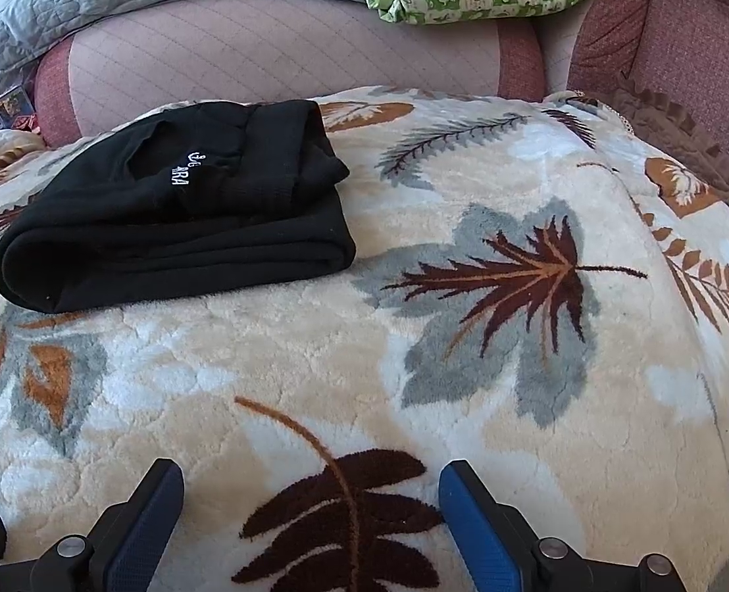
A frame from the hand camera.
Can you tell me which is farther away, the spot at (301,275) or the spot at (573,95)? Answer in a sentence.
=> Checking the spot at (301,275) against the spot at (573,95), the farther from the camera turns out to be the spot at (573,95).
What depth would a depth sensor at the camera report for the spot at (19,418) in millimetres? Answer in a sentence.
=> The spot at (19,418) is at a depth of 119 mm.
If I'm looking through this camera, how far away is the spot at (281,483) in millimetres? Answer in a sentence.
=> Relative to the camera, the spot at (281,483) sits at a depth of 113 mm.
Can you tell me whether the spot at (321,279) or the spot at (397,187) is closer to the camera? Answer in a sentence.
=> When the spot at (321,279) and the spot at (397,187) are compared by distance to the camera, the closer is the spot at (321,279).
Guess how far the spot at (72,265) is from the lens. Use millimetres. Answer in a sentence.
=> In this image, the depth of the spot at (72,265) is roughly 166 mm.
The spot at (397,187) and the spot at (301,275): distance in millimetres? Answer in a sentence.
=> In the real scene, the spot at (397,187) and the spot at (301,275) are separated by 110 mm, point to point.
